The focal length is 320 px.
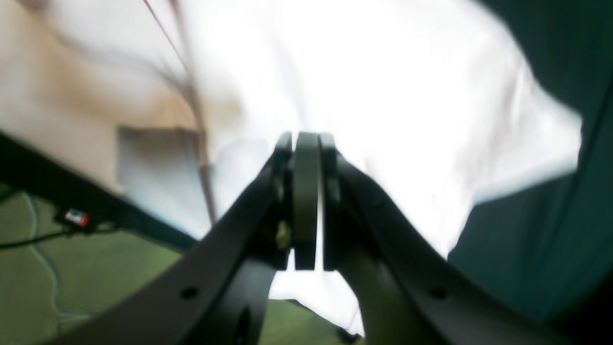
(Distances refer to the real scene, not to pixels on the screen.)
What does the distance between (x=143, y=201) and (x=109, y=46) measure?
0.089m

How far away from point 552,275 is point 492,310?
32.7cm

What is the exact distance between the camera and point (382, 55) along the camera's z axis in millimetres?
200

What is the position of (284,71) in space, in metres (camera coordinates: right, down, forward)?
(-0.013, -0.060, 0.192)

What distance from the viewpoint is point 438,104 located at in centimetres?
21.8

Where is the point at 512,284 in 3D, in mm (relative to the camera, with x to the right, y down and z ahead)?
(192, 104, 290)

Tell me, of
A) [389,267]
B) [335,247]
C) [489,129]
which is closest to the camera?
[389,267]

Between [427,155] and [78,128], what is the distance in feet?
0.720

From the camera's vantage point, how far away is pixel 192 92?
0.185m

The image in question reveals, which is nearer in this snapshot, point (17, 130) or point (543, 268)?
point (17, 130)

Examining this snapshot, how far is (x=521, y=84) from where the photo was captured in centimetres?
22.5

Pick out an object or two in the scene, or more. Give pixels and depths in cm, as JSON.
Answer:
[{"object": "bright T-shirt", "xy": [393, 80], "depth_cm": 20.7}]

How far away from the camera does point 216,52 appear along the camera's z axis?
18.1cm

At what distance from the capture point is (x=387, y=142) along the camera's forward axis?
0.220m

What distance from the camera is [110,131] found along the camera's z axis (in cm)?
18.2

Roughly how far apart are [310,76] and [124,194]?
0.438 feet

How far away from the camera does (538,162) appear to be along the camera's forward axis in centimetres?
25.0

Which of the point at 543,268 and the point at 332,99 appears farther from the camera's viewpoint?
the point at 543,268
